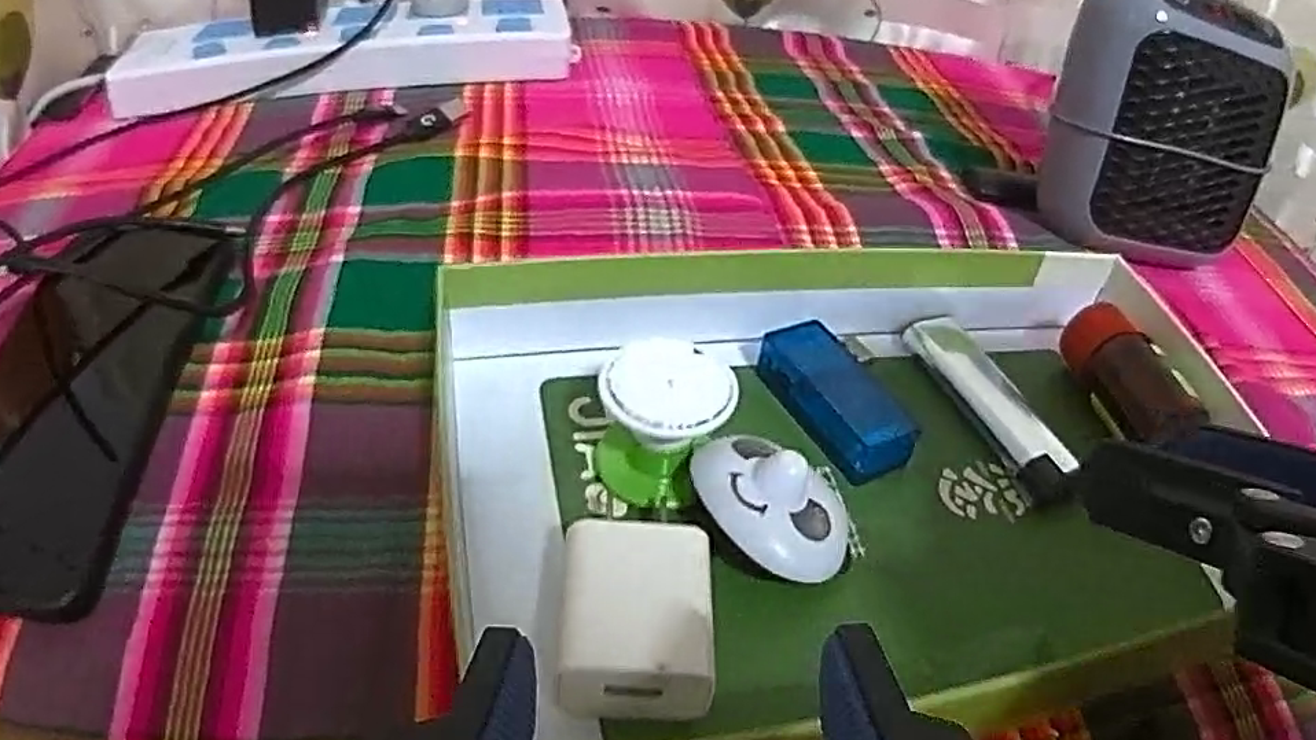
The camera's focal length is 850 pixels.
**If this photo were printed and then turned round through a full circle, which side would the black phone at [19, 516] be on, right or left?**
Left

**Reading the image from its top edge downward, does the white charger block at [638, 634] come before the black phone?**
No

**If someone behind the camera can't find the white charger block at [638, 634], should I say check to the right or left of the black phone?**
Right

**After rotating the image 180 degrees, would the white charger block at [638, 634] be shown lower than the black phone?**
No

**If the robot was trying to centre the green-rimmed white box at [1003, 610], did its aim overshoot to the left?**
Yes

